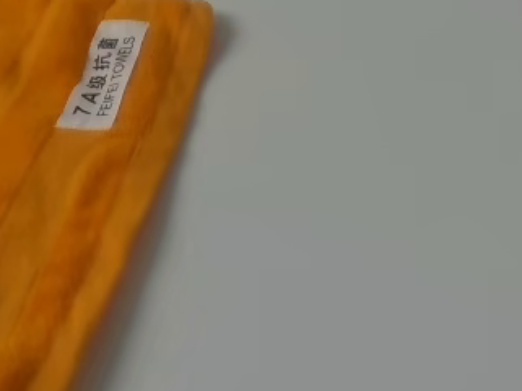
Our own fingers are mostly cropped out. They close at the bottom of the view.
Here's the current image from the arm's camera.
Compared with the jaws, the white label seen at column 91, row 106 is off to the left.
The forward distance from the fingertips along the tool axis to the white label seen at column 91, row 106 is 36 cm.
